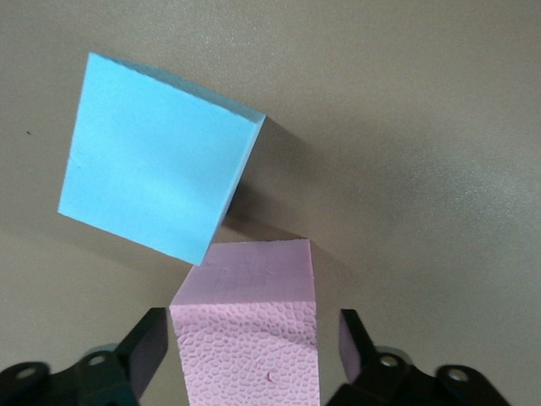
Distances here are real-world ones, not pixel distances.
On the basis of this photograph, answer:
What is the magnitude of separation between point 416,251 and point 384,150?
6.3cm

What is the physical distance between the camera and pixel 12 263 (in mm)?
201

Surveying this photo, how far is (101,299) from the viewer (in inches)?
8.14

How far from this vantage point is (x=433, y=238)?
0.187m

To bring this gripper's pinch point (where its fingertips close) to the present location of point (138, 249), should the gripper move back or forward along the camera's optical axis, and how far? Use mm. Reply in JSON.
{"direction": "forward", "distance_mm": 31}

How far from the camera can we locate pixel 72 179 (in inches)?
4.72

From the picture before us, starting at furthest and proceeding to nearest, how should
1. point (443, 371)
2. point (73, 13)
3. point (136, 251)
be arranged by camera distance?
point (136, 251)
point (73, 13)
point (443, 371)

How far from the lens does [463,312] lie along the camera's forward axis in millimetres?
201

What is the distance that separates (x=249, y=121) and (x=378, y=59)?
0.086 m

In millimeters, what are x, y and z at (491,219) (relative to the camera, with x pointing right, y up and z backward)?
(122, -7, -182)

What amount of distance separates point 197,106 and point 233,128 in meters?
0.014

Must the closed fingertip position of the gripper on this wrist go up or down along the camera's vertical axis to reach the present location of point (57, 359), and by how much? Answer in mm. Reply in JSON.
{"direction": "down", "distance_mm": 43}

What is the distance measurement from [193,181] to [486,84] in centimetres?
14.9

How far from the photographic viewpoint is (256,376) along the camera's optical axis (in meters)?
0.144

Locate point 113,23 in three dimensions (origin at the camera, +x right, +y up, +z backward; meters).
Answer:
(-0.077, 0.089, -0.157)

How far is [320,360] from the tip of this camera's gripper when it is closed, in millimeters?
78

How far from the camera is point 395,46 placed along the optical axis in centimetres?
15.6

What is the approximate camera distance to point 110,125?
4.46 inches

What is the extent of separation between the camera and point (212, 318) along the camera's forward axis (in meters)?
0.136

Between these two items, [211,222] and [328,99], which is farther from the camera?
[328,99]

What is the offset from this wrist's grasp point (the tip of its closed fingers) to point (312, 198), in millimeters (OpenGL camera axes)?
(32, 67, -17)

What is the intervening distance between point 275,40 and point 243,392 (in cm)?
16.5

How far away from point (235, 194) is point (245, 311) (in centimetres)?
7.0

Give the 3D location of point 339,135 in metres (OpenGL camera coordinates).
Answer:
(0.034, 0.037, -0.170)

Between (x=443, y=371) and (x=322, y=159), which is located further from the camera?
(x=322, y=159)

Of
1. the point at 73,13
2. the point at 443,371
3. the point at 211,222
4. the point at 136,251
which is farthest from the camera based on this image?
the point at 136,251

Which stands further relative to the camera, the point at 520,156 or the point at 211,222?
the point at 520,156
